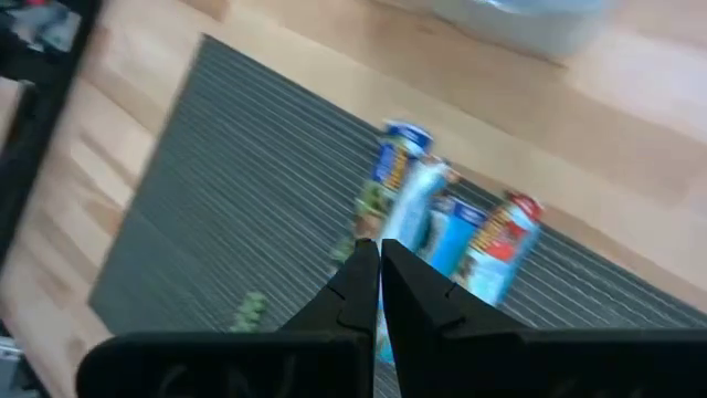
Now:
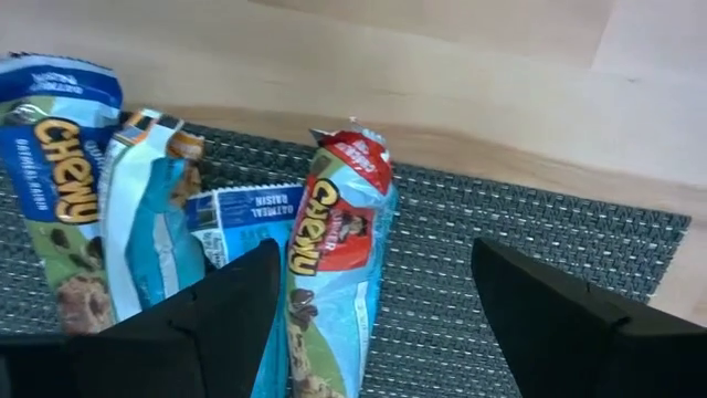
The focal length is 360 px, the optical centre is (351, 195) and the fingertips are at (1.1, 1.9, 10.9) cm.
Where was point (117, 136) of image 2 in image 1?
[423, 162]
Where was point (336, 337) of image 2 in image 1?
[482, 291]
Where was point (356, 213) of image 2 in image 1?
[515, 232]
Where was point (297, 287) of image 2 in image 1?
[470, 255]
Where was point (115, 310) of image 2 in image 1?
[384, 233]
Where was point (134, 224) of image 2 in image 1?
[414, 198]
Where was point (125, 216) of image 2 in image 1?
[413, 193]
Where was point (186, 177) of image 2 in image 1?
[441, 188]
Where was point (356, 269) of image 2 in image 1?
[503, 262]
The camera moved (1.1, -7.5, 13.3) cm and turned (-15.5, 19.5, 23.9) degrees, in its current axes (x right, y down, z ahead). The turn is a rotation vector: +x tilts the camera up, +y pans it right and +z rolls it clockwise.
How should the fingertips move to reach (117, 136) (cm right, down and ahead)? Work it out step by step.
Match in image 1: (423, 162)
Lens distortion: small
Without the rotation = (423, 162) rotated by (15.5, -19.5, -23.9) degrees = (260, 58)
Disparity in x = 260 − 117 = 143 px
Pixels from centre = 260 − 351 = -91 px
Depth = (focal length × move right − pixels from centre × move ahead) / disparity = (360 × 1.1 − (-91) × 13.3) / 143 = (396 − (-1210.3)) / 143 = 1606.3 / 143 = 11.2 cm
Right of the camera = (x − centre x) × depth / focal length = (117 − 351) × 11.2 / 360 = -7.3 cm
Down from the camera = (y − centre y) × depth / focal length = (136 − 195) × 11.2 / 360 = -1.8 cm
Offset = (right, down, depth) − fingertips = (-7.3, -1.8, 11.2) − (1.1, 1.9, 10.9) = (-8.4, -3.7, 0.3) cm
Between the fingers? no
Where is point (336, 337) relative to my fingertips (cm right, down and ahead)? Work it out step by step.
Match in image 1: (482, 291)
Lens distortion: small
Without the rotation = (482, 291) rotated by (15.5, -19.5, -23.9) degrees = (361, 159)
Disparity in y = 159 − 337 = -178 px
Pixels from centre = 159 − 195 = -36 px
Depth = (focal length × move down − pixels from centre × move ahead) / disparity = (360 × (-7.5) − (-36) × 13.3) / (-178) = (-2700 − (-478.8)) / (-178) = -2221.2 / (-178) = 12.5 cm
Right of the camera = (x − centre x) × depth / focal length = (336 − 351) × 12.5 / 360 = -0.5 cm
Down from the camera = (y − centre y) × depth / focal length = (337 − 195) × 12.5 / 360 = 4.9 cm
Offset = (right, down, depth) − fingertips = (-0.5, 4.9, 12.5) − (1.1, 1.9, 10.9) = (-1.6, 3.0, 1.6) cm
Between the fingers? no
